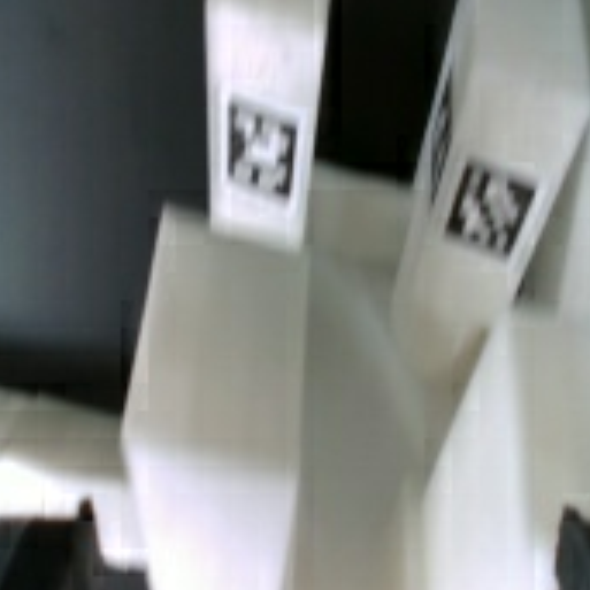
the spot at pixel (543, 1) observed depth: 0.15 metres.
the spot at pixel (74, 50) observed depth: 0.21 metres.
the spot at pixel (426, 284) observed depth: 0.18 metres.
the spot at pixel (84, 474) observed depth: 0.22 metres.
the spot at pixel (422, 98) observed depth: 0.21 metres.
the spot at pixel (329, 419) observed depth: 0.19 metres.
